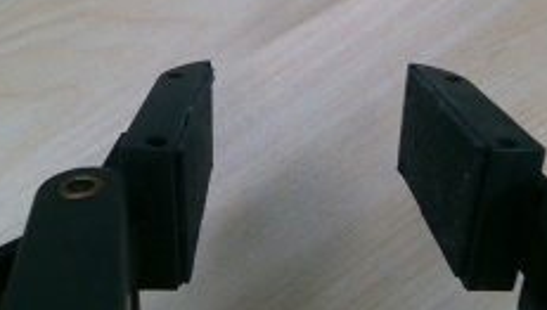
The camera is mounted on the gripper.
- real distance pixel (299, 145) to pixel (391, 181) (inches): 1
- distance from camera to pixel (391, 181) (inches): 5
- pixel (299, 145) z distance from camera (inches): 5
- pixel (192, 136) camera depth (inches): 3
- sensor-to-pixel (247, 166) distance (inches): 5
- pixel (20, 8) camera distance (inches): 6
